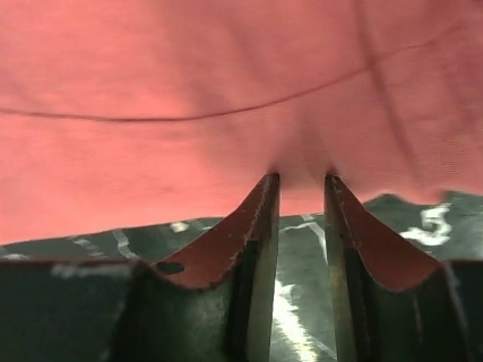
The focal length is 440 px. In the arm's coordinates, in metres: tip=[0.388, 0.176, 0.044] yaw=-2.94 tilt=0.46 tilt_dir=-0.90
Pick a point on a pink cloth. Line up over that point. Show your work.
Pink cloth: pixel (173, 27)
Spot straight below the gripper: (314, 152)
Offset right in the picture: about -0.048 m
Offset up in the picture: about 0.048 m
Picture right, in the arm's axes = (cos(yaw), sin(yaw)) = (cos(-2.94), sin(-2.94)) = (-0.980, -0.200)
Picture up, in the arm's axes = (-sin(yaw), cos(yaw)) = (0.200, -0.980)
Move = offset right * picture right + offset up * picture up = -0.048 * (-0.980, -0.200) + 0.048 * (0.200, -0.980) = (0.057, -0.037) m
New position = tip + move = (0.388, 0.176) + (0.057, -0.037) = (0.445, 0.139) m
Length of the move = sqrt(0.057^2 + (-0.037)^2) = 0.068 m
Lined up to begin with (within 0.02 m)? 0.068 >= 0.02, so no
